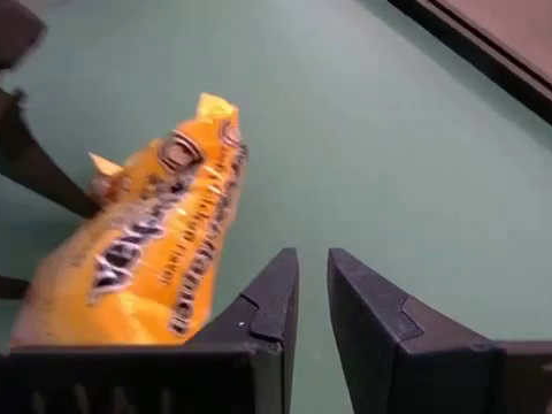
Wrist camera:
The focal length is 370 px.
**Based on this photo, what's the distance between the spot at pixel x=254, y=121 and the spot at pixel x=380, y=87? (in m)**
0.094

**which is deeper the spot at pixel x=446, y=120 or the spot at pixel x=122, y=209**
spot at pixel x=446, y=120

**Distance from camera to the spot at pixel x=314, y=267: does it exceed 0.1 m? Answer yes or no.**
yes

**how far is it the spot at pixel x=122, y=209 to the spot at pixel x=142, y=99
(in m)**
0.121

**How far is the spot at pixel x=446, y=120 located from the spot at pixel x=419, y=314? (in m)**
0.226

